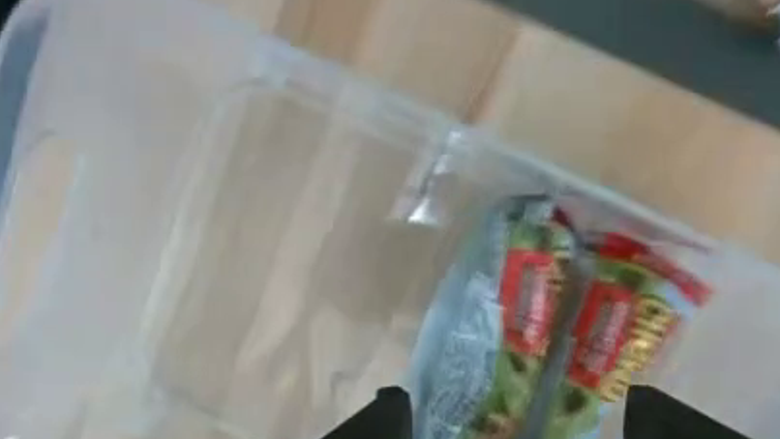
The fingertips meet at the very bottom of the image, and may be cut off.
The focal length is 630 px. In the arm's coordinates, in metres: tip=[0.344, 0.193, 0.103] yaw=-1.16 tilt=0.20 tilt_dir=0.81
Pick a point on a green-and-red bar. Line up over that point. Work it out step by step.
Green-and-red bar: pixel (548, 405)
Going straight down, the gripper lands at: (528, 332)
Offset right in the image ≈ 0.007 m
Offset up in the image ≈ -0.022 m
Image right, in the arm's axes = (cos(yaw), sin(yaw)) = (cos(-1.16), sin(-1.16)) = (0.399, -0.917)
Image up, in the arm's axes = (-sin(yaw), cos(yaw)) = (0.917, 0.399)
Move = offset right · image right + offset up · image up = 0.007 · (0.399, -0.917) + (-0.022) · (0.917, 0.399) = (-0.017, -0.015) m
Goal = tip + move = (0.344, 0.193) + (-0.017, -0.015) = (0.327, 0.178) m
Distance to move = √((-0.017)² + (-0.015)²) = 0.023 m
Lined up to begin with (within 0.02 m)? 0.023 ≥ 0.02, so no
